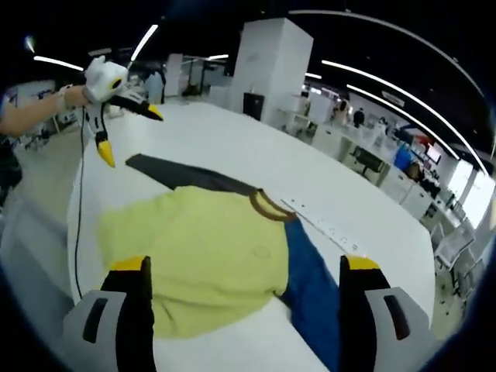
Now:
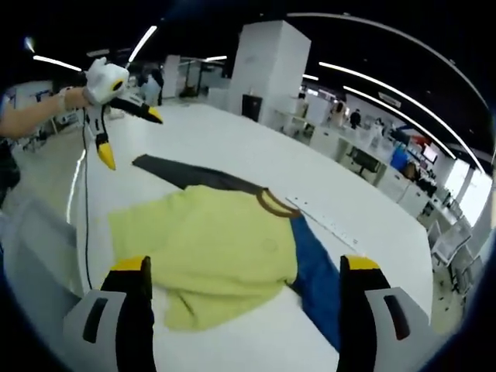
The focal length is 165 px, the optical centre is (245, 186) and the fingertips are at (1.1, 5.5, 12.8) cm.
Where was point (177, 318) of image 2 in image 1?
[159, 326]
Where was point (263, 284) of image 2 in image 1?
[251, 293]
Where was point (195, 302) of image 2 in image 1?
[177, 310]
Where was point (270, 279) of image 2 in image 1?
[259, 289]
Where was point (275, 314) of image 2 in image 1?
[261, 326]
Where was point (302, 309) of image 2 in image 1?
[291, 323]
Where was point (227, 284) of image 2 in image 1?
[212, 293]
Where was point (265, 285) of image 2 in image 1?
[252, 295]
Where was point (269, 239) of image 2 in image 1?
[260, 245]
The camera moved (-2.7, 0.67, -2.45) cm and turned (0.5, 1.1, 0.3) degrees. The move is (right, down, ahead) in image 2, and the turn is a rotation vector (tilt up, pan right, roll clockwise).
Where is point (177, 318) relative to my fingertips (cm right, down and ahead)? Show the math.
In image 1: (159, 326)
Lens distortion: too large to triangulate
Depth by eye ≈ 17.4 cm
Right of the camera ≈ -10.3 cm
Down from the camera ≈ 20.4 cm
From the fingertips = (right, down, depth) - fingertips = (-10.3, 20.4, 17.4) - (1.1, 5.5, 12.8) = (-11.4, 14.9, 4.6) cm
Would the fingertips close on that exact spot? no
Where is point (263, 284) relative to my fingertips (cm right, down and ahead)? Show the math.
In image 1: (251, 293)
Lens distortion: too large to triangulate
Depth by eye ≈ 25.5 cm
Right of the camera ≈ 3.3 cm
Down from the camera ≈ 17.5 cm
From the fingertips = (right, down, depth) - fingertips = (3.3, 17.5, 25.5) - (1.1, 5.5, 12.8) = (2.2, 12.0, 12.7) cm
Would the fingertips close on that exact spot? no
